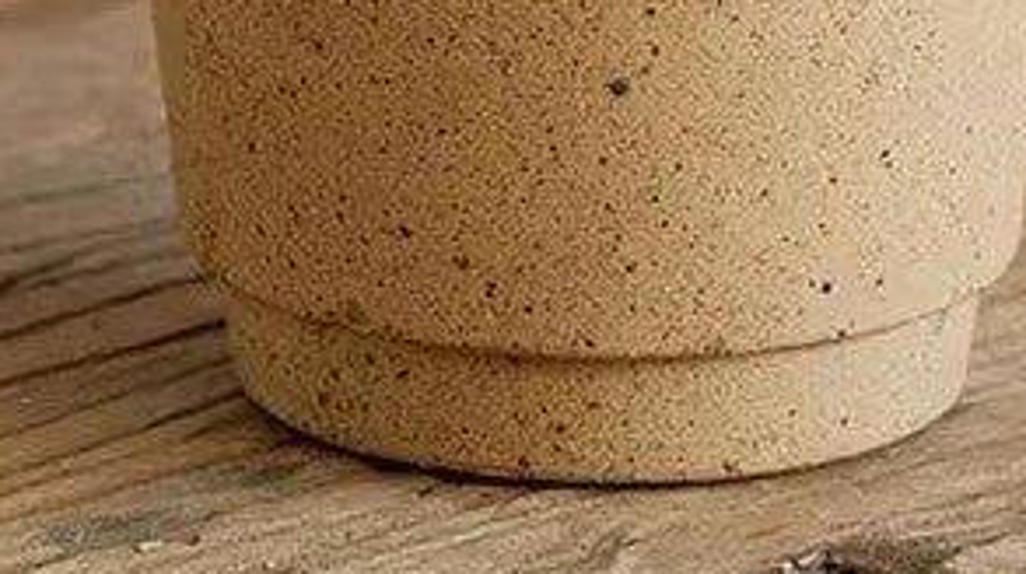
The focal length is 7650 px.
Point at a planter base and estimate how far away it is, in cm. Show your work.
Location: (604, 400)
Edges: (246, 386), (961, 393)
Apparent size = sqrt((961 - 246)^2 + (393 - 386)^2) = 715 px
Physical size ≈ 5.8 cm
Distance = focal length * physical size / apparent size = 7650 * 5.8 / 715 = 62.1 cm
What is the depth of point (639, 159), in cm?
60.7
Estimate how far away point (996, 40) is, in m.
0.621
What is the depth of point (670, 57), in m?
0.605
